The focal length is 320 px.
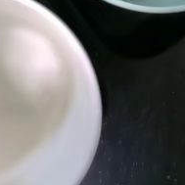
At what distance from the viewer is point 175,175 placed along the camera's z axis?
206mm

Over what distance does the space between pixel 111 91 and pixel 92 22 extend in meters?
0.042

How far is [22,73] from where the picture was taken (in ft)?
0.544

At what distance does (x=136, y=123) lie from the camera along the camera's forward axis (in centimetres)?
19.7

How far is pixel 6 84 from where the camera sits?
0.542 ft

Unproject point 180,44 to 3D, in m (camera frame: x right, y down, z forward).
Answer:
(0.050, -0.028, 0.191)

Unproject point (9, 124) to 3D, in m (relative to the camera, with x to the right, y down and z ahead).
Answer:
(-0.043, 0.017, 0.163)

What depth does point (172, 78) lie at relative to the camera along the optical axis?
195 mm

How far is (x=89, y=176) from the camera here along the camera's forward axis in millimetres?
199

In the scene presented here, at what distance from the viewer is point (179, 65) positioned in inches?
7.63

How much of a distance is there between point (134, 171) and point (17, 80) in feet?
0.300

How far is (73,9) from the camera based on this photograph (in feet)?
0.584

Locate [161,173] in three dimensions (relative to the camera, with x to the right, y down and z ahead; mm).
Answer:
(40, 49, 205)

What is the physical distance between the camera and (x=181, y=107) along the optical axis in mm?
199

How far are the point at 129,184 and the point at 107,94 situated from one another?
58 mm
